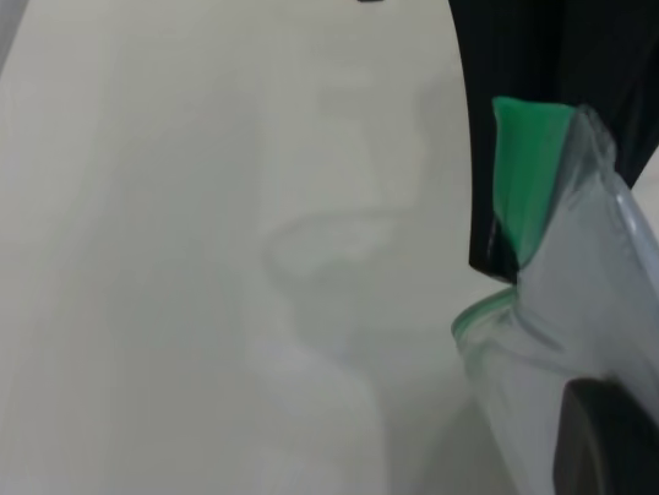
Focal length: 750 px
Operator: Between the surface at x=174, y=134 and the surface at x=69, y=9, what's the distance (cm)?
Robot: 13.5
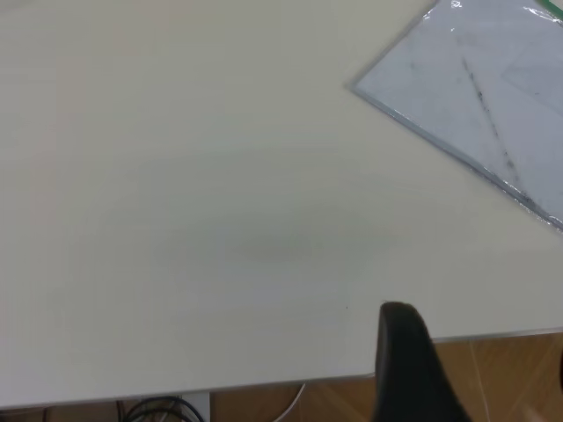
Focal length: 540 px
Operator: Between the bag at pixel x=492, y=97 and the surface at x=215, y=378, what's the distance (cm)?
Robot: 39.2
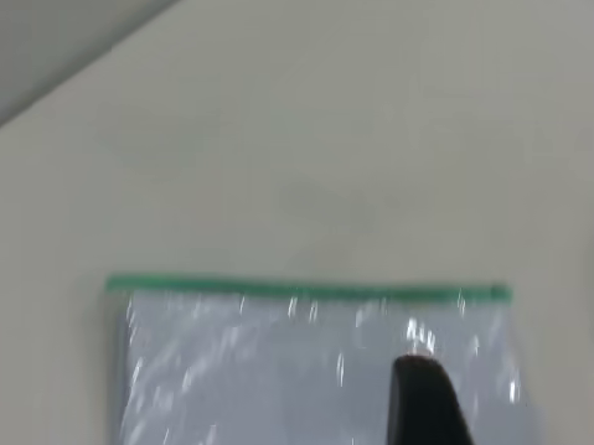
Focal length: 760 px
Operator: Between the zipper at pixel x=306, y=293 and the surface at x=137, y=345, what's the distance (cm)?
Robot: 12.6
